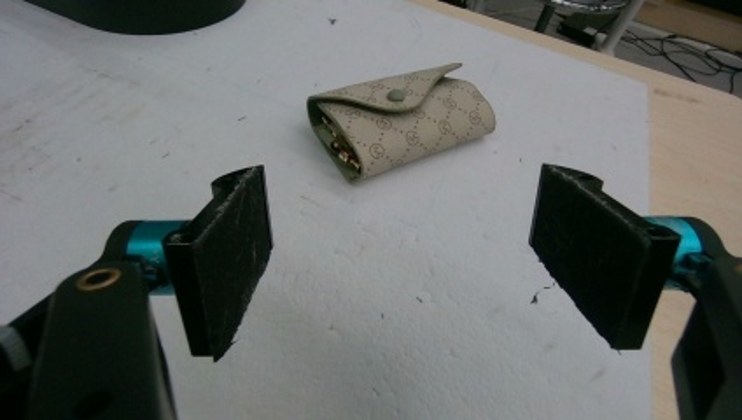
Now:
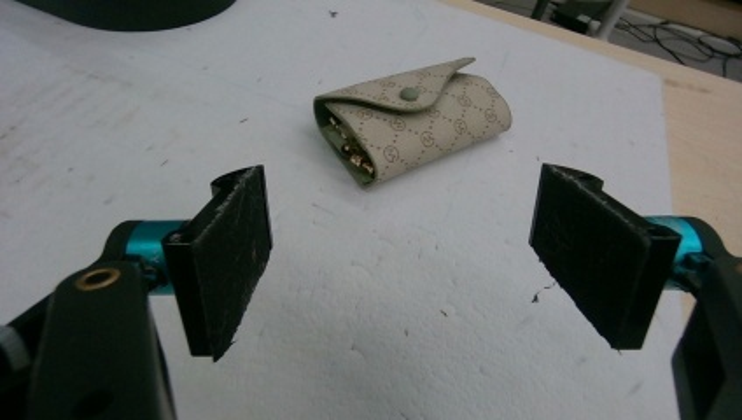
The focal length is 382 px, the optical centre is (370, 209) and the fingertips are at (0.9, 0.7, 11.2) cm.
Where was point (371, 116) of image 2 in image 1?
[359, 115]
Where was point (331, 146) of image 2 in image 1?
[322, 143]
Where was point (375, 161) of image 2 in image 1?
[361, 158]
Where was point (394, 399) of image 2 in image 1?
[367, 376]
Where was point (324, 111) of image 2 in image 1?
[317, 110]
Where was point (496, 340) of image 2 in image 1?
[467, 325]
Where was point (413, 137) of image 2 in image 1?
[399, 136]
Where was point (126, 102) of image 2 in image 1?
[133, 99]
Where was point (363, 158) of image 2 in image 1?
[350, 154]
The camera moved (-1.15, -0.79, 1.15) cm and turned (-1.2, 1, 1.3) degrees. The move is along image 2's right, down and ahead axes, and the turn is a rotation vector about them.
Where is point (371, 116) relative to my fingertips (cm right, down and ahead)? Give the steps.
Match in image 1: (359, 115)
Lens distortion: small
Corrected for the turn = (359, 115) rotated by (1.2, -1, -1.3) degrees = (350, 107)
Shift in x = 350 - 371 = -21 px
Pixels from centre = 350 - 370 = -20 px
Depth = (focal length * move right - pixels from centre * move ahead) / shift = (382 * (-1.15) - (-20) * 1.15) / (-21) = (-439.3 - (-23)) / (-21) = -416.3 / (-21) = 19.8 cm
Right of the camera = (x - centre x) * depth / focal length = (371 - 370) * 19.8 / 382 = 0.1 cm
Down from the camera = (y - centre y) * depth / focal length = (116 - 209) * 19.8 / 382 = -4.8 cm
Offset = (right, down, depth) - fingertips = (0.1, -4.8, 19.8) - (0.9, 0.7, 11.2) = (-0.8, -5.5, 8.6) cm
Would closing now pinch that exact spot? no
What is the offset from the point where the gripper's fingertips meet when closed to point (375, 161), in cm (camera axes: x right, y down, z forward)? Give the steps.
Match in image 1: (361, 158)
Lens distortion: small
Corrected for the turn = (361, 158) rotated by (1.2, -1, -1.3) degrees = (353, 150)
Shift in x = 353 - 375 = -22 px
Pixels from centre = 353 - 370 = -17 px
Depth = (focal length * move right - pixels from centre * move ahead) / shift = (382 * (-1.15) - (-17) * 1.15) / (-22) = (-439.3 - (-19.55)) / (-22) = -419.75 / (-22) = 19.1 cm
Right of the camera = (x - centre x) * depth / focal length = (375 - 370) * 19.1 / 382 = 0.2 cm
Down from the camera = (y - centre y) * depth / focal length = (161 - 209) * 19.1 / 382 = -2.4 cm
Offset = (right, down, depth) - fingertips = (0.2, -2.4, 19.1) - (0.9, 0.7, 11.2) = (-0.7, -3.1, 7.9) cm
Would closing now pinch that exact spot? no
